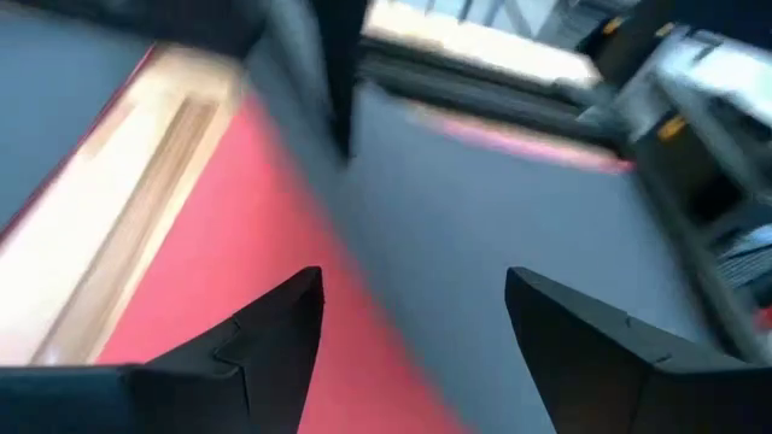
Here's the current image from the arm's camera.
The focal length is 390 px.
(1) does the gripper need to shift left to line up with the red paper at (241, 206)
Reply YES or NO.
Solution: YES.
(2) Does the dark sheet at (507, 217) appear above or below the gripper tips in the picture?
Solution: Above.
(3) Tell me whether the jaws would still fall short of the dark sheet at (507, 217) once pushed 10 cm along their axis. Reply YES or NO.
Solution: YES.
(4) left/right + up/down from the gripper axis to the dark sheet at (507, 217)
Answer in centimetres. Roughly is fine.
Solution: 7 cm right; 3 cm down.
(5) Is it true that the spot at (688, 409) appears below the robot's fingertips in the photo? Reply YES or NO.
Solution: YES.
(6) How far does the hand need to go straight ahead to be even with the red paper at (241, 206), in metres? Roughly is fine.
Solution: 0.10 m.
